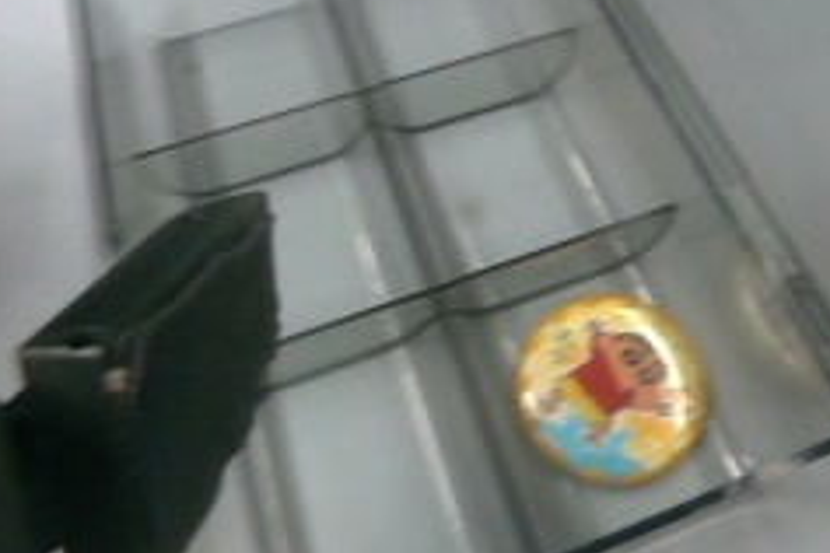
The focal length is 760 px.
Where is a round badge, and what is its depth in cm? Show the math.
Position in the image: (614, 386)
Opposite edges: (542, 322), (679, 458)
Apparent size = √((679 − 542)² + (458 − 322)²) = 193 px
Actual size ≈ 4.3 cm
Distance = focal length × actual size ÷ apparent size = 760 × 4.3 ÷ 193 = 16.9 cm
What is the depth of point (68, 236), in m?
0.204
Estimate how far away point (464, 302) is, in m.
0.185
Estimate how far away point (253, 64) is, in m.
0.232
